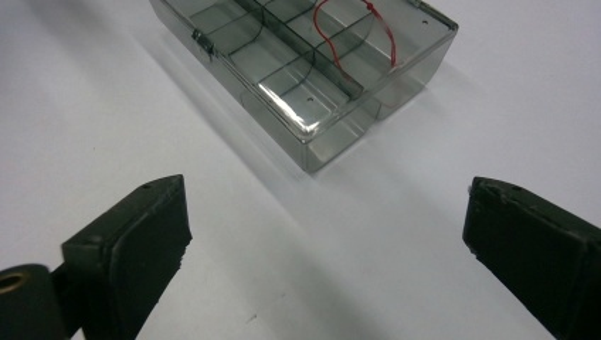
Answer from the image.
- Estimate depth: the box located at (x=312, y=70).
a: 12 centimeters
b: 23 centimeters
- b
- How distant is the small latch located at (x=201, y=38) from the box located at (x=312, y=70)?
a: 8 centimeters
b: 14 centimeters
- a
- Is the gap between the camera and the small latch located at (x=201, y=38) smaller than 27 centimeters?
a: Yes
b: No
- a
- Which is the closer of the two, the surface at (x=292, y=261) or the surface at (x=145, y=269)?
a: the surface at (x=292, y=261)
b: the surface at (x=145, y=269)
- b
